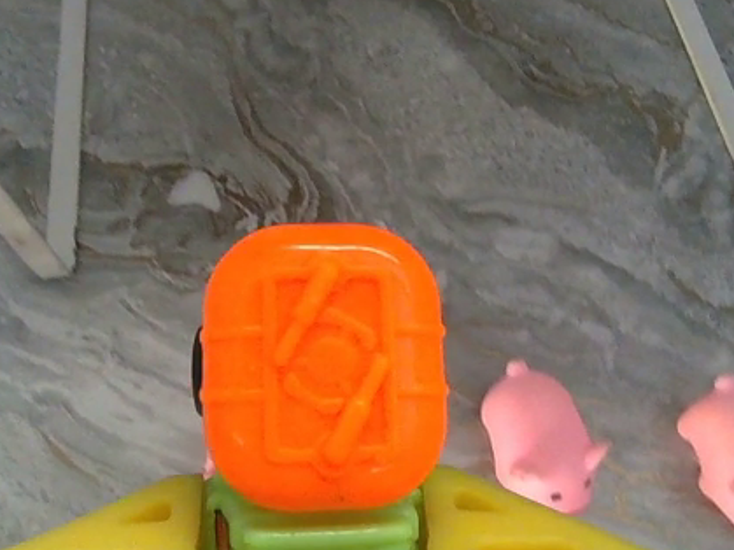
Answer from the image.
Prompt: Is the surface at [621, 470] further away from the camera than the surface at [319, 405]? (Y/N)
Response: Y.

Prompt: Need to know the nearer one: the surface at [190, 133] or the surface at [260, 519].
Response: Pretty sure it's the surface at [260, 519].

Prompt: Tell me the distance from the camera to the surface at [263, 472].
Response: Somewhere near 0.073 m.

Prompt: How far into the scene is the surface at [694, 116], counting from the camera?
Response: Its depth is about 0.303 m.

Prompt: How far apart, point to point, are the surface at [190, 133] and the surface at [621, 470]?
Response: I get 0.210 m.

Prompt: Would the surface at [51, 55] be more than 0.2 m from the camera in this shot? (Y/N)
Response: Y.

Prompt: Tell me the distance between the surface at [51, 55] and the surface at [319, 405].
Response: 0.291 m

